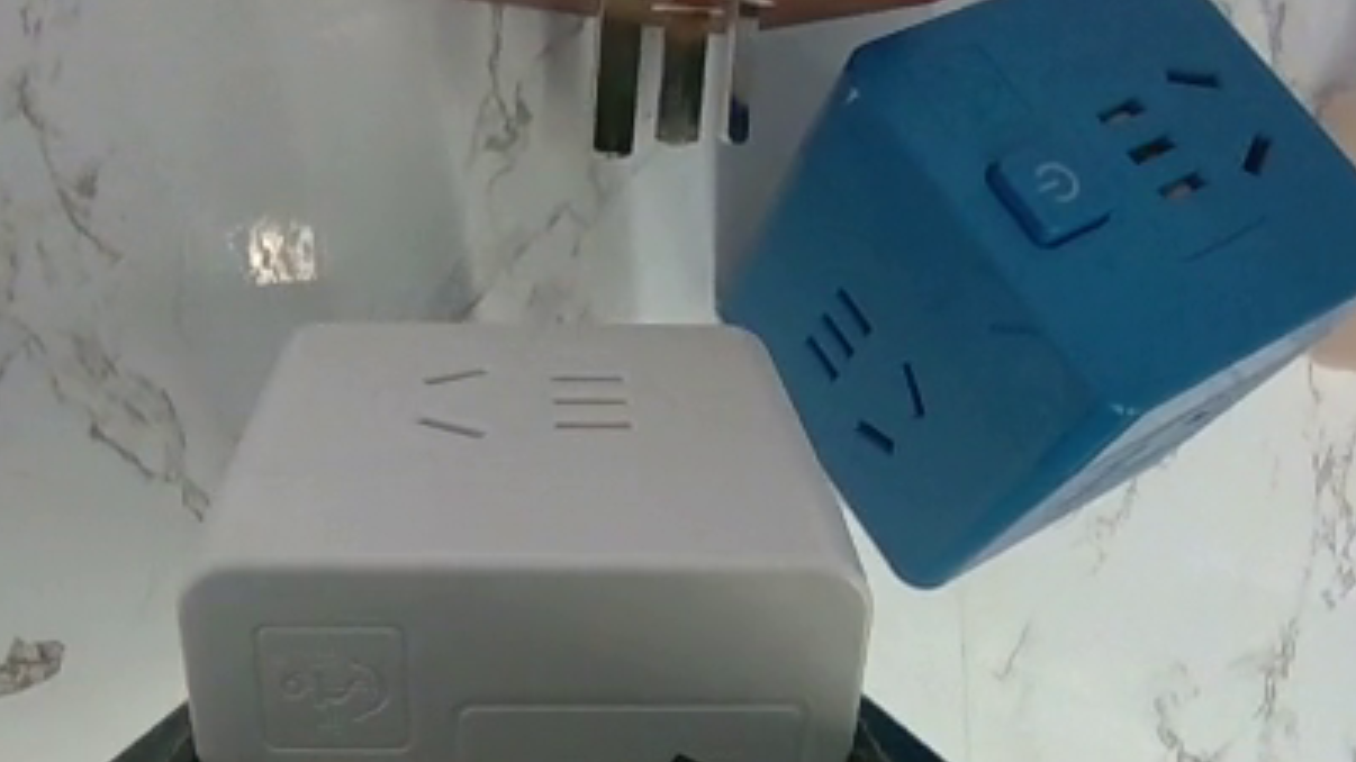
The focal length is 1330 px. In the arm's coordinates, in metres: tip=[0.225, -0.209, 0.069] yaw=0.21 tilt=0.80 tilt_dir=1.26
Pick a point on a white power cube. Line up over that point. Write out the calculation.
White power cube: pixel (524, 601)
Going straight down, the gripper lands at: (532, 719)
Error right in the picture ≈ -0.017 m
Error up in the picture ≈ 0.023 m
Picture right, in the arm's axes = (cos(yaw), sin(yaw)) = (cos(0.21), sin(0.21)) = (0.978, 0.208)
Picture up, in the arm's axes = (-sin(yaw), cos(yaw)) = (-0.208, 0.978)
Move = error right × picture right + error up × picture up = -0.017 × (0.978, 0.208) + 0.023 × (-0.208, 0.978) = (-0.021, 0.019) m
New position = tip + move = (0.225, -0.209) + (-0.021, 0.019) = (0.204, -0.190) m
Length of the move = √((-0.021)² + 0.019²) = 0.028 m
Lined up to begin with (within 0.02 m)? 0.028 ≥ 0.02, so no
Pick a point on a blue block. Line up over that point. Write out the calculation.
Blue block: pixel (1064, 220)
Going straight down, the gripper lands at: (532, 719)
Error right in the picture ≈ 0.066 m
Error up in the picture ≈ 0.055 m
Picture right, in the arm's axes = (cos(yaw), sin(yaw)) = (cos(0.21), sin(0.21)) = (0.978, 0.208)
Picture up, in the arm's axes = (-sin(yaw), cos(yaw)) = (-0.208, 0.978)
Move = error right × picture right + error up × picture up = 0.066 × (0.978, 0.208) + 0.055 × (-0.208, 0.978) = (0.053, 0.068) m
New position = tip + move = (0.225, -0.209) + (0.053, 0.068) = (0.278, -0.141) m
Length of the move = √(0.053² + 0.068²) = 0.086 m
Lined up to begin with (within 0.02 m)? 0.086 ≥ 0.02, so no
